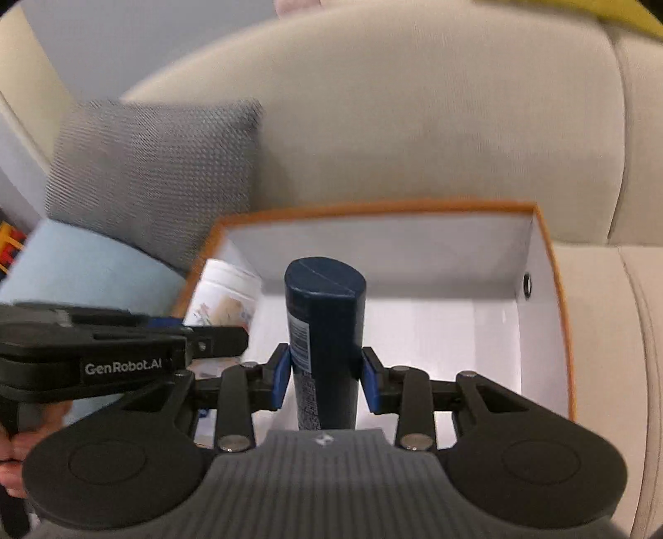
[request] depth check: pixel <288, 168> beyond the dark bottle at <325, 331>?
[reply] Yep.
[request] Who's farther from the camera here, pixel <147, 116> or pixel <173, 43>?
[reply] Pixel <173, 43>.
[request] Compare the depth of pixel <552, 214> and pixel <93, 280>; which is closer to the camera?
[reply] Pixel <552, 214>.
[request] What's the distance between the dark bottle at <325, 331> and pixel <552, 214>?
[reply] 31.2 cm.
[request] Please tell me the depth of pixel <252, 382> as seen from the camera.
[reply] 9.4 cm.
